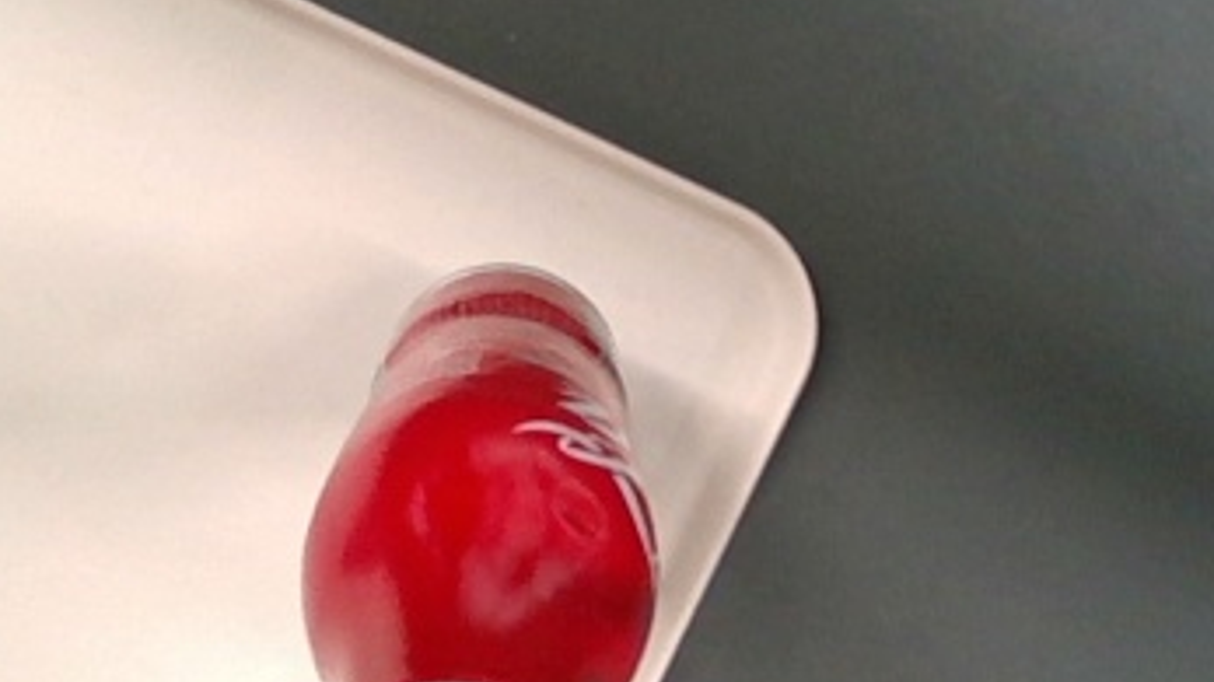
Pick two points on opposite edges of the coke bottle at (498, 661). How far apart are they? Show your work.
Actual size ≈ 3.7 cm
Opposite edges: (316, 661), (641, 661)
Size in the image = 641 - 316 = 325 px
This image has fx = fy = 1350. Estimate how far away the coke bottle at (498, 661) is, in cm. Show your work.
Depth = focal length × actual size / size in the image = 1350 × 3.7 / 325 = 15.4 cm
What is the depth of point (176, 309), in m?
0.366
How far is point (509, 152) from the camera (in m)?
0.367
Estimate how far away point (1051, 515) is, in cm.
37.2
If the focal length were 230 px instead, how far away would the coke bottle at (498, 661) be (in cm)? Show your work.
Depth = focal length × actual size / size in the image = 230 × 3.7 / 325 = 2.6 cm
